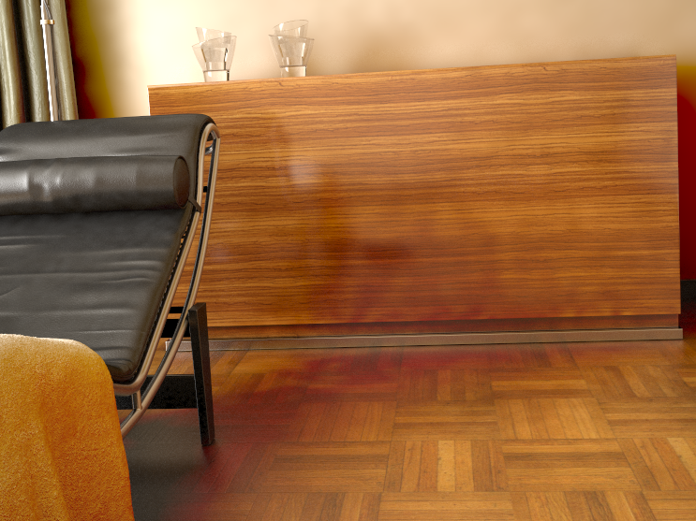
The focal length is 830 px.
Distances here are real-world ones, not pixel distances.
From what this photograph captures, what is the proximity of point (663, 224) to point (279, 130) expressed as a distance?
49.1 inches

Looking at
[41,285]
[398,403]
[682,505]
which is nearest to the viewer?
[682,505]

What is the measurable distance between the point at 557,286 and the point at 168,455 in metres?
1.32

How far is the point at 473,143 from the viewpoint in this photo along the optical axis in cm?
259

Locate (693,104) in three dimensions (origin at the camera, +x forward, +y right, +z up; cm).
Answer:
(291, 124, 56)

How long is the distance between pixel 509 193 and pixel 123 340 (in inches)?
53.9

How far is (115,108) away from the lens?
10.3 ft

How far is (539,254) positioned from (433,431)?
83 cm

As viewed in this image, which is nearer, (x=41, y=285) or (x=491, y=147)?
(x=41, y=285)

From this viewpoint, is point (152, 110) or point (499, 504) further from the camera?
point (152, 110)

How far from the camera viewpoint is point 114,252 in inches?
76.1

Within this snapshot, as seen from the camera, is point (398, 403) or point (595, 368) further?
point (595, 368)

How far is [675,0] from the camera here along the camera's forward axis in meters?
2.84

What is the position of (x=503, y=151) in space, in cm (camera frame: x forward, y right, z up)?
(258, 49, 34)

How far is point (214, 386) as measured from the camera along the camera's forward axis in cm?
247

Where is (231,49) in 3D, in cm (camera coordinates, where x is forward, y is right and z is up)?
(276, -39, 72)

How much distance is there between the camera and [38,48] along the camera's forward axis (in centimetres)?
283

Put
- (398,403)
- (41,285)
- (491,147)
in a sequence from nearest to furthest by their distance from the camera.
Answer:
(41,285) → (398,403) → (491,147)

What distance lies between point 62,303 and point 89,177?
1.04 ft

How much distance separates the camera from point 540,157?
2.57m

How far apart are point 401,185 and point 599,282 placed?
70 cm

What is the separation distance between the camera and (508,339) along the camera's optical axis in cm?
271

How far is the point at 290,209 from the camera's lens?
2.70 meters
